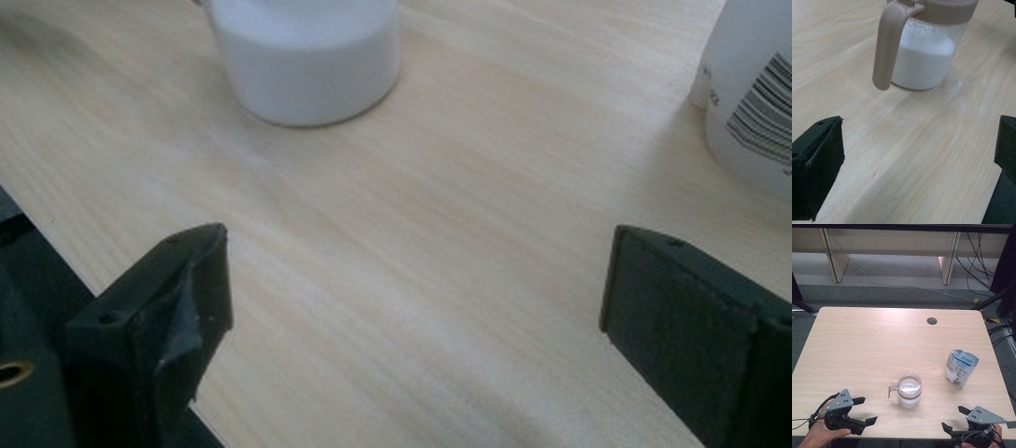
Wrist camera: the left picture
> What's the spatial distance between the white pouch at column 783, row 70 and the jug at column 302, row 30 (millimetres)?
The distance is about 152 millimetres.
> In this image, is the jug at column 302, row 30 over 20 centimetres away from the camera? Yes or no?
No
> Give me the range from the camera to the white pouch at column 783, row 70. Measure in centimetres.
Around 14.8 centimetres.
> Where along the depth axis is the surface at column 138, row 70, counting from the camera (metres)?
About 0.245 metres.
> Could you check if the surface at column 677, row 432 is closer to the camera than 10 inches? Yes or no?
Yes
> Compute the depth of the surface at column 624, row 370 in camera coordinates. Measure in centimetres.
About 14.1 centimetres from the camera.
